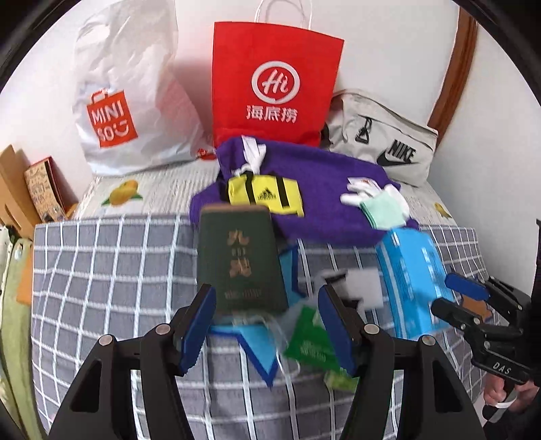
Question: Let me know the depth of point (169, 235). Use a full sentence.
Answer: The distance between the lens and point (169, 235) is 24.6 centimetres.

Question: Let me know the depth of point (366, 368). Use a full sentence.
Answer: The distance between the lens and point (366, 368) is 5.6 centimetres.

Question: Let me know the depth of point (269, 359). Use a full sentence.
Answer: The distance between the lens and point (269, 359) is 18.8 centimetres.

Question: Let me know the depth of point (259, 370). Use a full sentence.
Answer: The distance between the lens and point (259, 370) is 17.9 centimetres.

